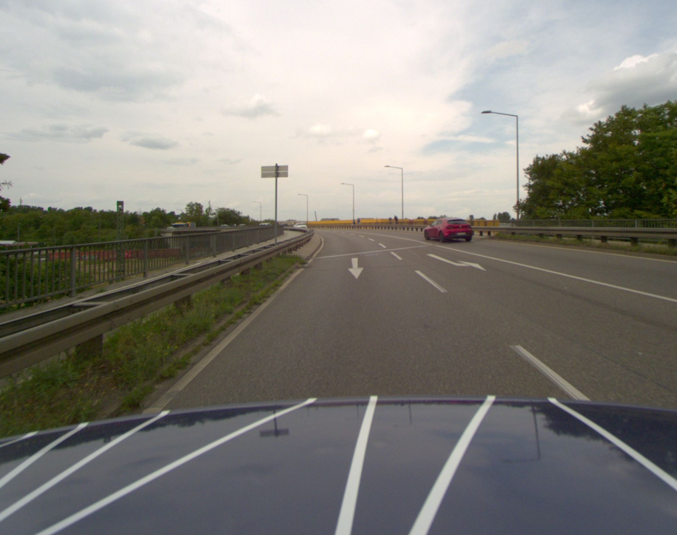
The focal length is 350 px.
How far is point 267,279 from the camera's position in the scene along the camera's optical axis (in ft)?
31.5

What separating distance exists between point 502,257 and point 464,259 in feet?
4.16

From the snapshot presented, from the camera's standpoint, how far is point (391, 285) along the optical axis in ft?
28.3

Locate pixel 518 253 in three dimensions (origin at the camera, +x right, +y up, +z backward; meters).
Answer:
(6.10, 0.46, -11.18)

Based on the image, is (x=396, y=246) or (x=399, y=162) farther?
(x=399, y=162)

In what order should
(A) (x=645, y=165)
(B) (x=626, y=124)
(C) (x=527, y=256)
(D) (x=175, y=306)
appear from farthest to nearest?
(B) (x=626, y=124)
(A) (x=645, y=165)
(C) (x=527, y=256)
(D) (x=175, y=306)

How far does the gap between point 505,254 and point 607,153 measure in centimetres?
1434

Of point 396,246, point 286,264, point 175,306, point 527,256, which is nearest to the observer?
point 175,306

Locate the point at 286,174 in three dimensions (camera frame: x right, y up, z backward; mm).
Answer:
(-1785, 3282, -12181)

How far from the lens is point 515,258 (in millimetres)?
10127

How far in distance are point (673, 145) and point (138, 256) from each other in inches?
1006

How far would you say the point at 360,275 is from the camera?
405 inches

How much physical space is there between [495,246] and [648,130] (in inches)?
572

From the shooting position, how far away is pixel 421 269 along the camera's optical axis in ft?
29.4

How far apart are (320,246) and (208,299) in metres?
15.4

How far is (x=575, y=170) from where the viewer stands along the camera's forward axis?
63.3ft

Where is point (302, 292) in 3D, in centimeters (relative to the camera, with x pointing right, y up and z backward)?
(-79, -55, -842)

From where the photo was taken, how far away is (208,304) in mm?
6535

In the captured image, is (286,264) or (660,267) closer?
(660,267)

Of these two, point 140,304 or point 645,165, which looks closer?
point 140,304

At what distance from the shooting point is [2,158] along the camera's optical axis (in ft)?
25.8

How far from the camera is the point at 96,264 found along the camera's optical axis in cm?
807

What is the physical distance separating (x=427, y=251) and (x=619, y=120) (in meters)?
20.4
